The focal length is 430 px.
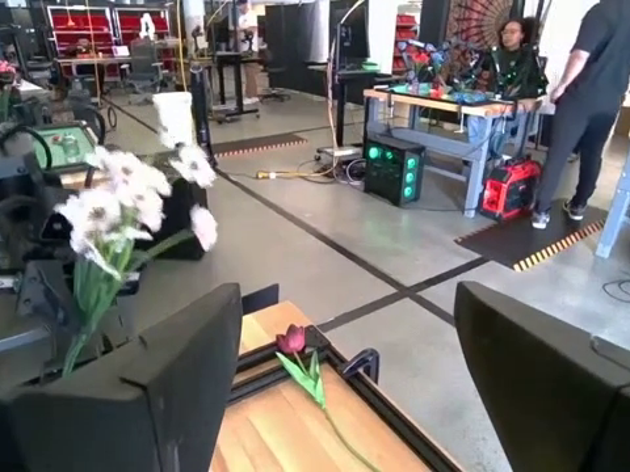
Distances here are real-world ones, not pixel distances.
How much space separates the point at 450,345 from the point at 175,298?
1.440m

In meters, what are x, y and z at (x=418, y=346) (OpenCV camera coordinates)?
(0.474, 0.511, 1.991)

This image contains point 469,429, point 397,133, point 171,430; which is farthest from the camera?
point 397,133

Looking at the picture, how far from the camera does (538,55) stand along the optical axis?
3189 millimetres

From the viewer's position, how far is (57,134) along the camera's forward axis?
2.035 m

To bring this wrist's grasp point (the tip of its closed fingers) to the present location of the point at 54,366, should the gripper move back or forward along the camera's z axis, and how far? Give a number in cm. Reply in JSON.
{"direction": "forward", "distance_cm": 37.2}

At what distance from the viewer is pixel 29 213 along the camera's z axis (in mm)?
415

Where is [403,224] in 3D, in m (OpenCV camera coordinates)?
(0.657, -0.084, 3.210)

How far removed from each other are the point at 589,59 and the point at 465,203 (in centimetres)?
127.4

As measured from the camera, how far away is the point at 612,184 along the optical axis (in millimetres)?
3836

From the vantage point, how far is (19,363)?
1723mm

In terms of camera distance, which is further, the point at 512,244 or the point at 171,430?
the point at 512,244

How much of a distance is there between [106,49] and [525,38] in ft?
14.743

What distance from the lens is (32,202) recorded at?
41.9 centimetres

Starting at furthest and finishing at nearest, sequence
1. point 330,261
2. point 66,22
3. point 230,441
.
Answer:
point 66,22 → point 330,261 → point 230,441

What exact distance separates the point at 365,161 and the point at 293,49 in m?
2.382

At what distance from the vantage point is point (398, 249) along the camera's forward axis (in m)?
2.847

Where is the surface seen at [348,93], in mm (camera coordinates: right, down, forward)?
(317, -1363, 4094)

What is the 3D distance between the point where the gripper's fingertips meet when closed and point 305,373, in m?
0.604

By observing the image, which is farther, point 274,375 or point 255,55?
point 255,55

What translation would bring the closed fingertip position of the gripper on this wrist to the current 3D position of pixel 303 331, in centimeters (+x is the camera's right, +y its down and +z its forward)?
(-2.7, 14.8, 63.7)

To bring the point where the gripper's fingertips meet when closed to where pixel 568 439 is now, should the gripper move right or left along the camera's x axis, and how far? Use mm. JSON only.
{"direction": "right", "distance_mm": 33}

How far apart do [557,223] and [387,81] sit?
1.767 meters

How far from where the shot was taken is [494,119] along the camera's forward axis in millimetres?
3097

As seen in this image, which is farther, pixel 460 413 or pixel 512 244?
pixel 512 244

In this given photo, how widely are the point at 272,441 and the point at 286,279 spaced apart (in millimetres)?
1926

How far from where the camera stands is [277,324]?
2.680 feet
